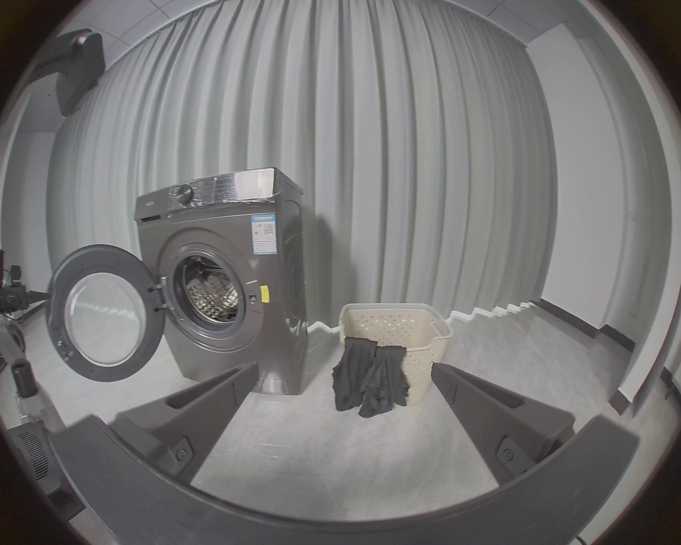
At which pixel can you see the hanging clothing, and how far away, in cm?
(x=373, y=377), 50 cm
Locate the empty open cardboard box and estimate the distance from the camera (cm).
I can't spot any empty open cardboard box.
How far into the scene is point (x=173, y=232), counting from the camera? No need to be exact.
That's 46 cm.
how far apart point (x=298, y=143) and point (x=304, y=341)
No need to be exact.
Roughly 103 cm.
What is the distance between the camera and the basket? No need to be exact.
Close to 77 cm.
